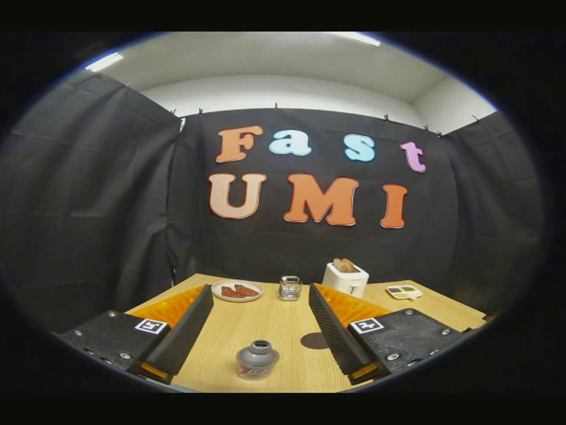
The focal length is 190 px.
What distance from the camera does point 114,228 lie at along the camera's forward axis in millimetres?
668

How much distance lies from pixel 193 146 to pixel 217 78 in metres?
0.84

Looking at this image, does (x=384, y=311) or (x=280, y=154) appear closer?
(x=384, y=311)

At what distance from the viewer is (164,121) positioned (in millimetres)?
933

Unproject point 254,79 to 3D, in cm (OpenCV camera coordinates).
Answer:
(-17.1, -120.4, 116.5)

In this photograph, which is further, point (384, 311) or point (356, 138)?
point (356, 138)

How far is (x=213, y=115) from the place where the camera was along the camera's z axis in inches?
41.33

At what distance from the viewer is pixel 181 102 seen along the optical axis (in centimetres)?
115.0

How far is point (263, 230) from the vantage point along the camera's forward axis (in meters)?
0.99

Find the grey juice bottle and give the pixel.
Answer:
[257, 359]

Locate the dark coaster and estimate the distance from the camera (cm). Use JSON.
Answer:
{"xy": [313, 340], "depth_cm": 42.1}

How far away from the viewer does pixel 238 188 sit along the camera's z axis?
39.61 inches

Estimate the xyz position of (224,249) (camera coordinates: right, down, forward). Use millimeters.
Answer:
(-317, 231, 1002)

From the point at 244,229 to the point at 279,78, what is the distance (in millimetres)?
1349

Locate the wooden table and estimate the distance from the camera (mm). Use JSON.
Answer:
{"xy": [264, 324], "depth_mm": 506}

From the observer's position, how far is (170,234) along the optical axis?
1.00m

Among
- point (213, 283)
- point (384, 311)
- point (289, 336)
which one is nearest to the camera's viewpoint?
point (384, 311)

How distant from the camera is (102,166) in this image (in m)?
0.57

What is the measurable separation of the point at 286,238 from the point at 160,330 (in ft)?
3.04

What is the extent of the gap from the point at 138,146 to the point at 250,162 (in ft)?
2.13
